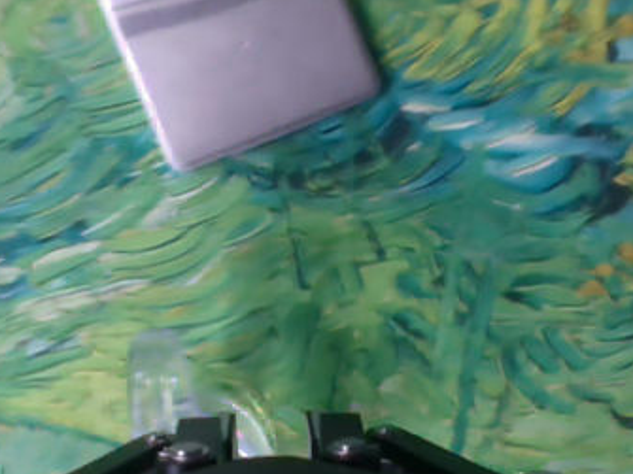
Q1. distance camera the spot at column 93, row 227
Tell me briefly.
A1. Somewhere near 40.2 centimetres.

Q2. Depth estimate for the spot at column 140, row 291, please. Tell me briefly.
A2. 40.6 centimetres, roughly.

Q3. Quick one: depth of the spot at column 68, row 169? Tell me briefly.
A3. 39.8 centimetres from the camera.

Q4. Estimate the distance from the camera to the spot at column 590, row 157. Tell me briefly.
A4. Depth: 40.8 centimetres.

